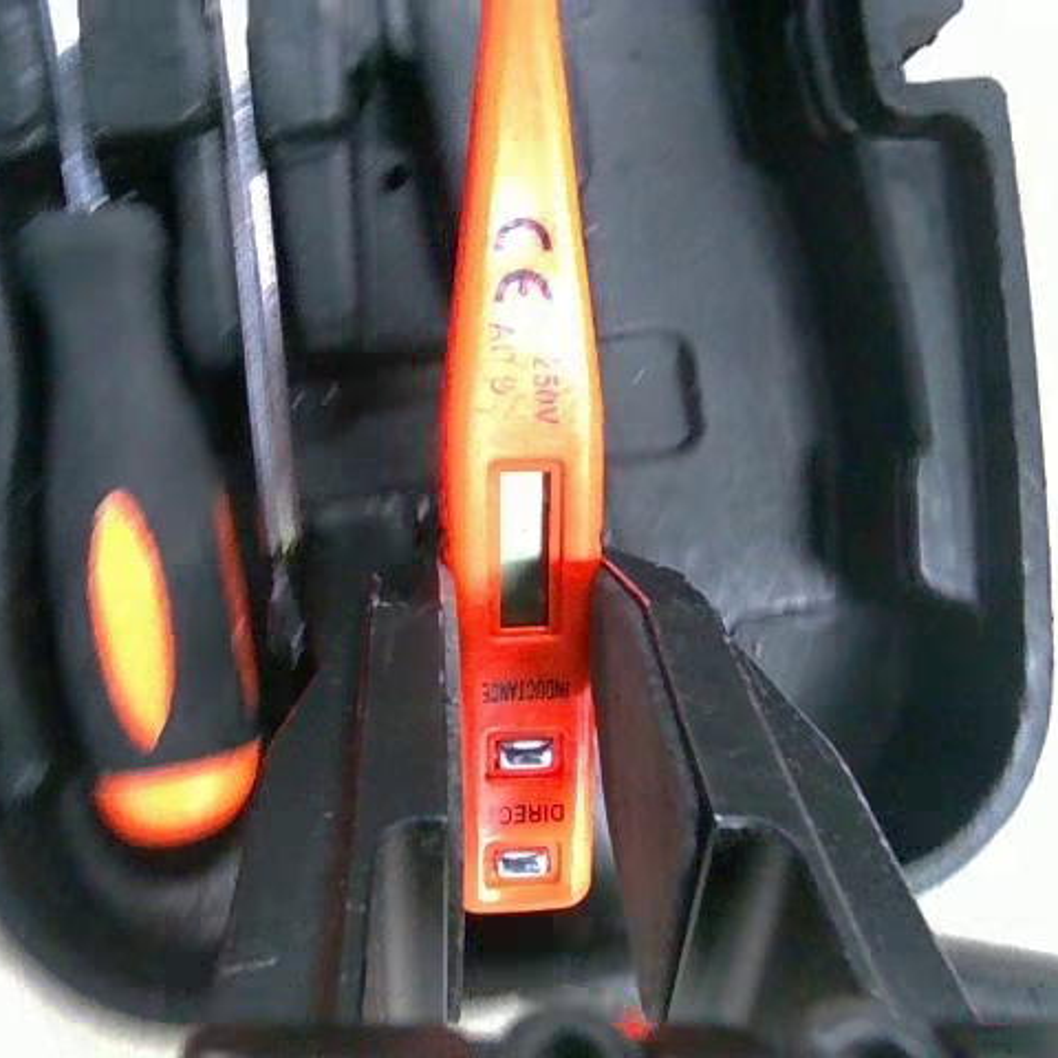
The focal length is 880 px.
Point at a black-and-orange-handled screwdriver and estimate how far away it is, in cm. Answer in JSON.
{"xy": [153, 642], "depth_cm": 10.5}
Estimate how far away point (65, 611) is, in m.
0.107
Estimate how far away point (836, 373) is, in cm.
12.3
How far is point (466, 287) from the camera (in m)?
0.089
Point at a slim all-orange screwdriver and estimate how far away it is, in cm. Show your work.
Position in the image: (519, 441)
Edges: (441, 457), (605, 457)
Apparent size = 605 − 441 = 164 px
Actual size ≈ 1.7 cm
Distance = focal length × actual size ÷ apparent size = 880 × 1.7 ÷ 164 = 9.1 cm
